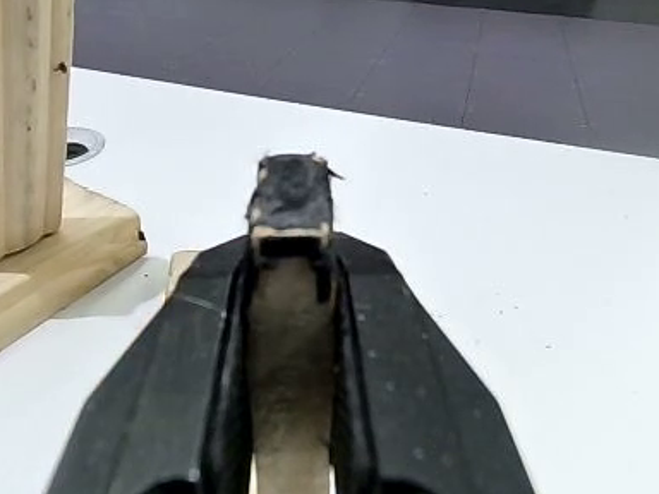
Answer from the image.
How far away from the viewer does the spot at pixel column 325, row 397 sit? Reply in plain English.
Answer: The camera is 8.2cm from the spot at pixel column 325, row 397.
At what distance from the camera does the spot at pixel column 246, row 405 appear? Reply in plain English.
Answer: That's 7.7cm.
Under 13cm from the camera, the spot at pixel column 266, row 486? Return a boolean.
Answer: True
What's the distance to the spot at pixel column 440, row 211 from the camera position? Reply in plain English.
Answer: The spot at pixel column 440, row 211 sits about 30.4cm away.
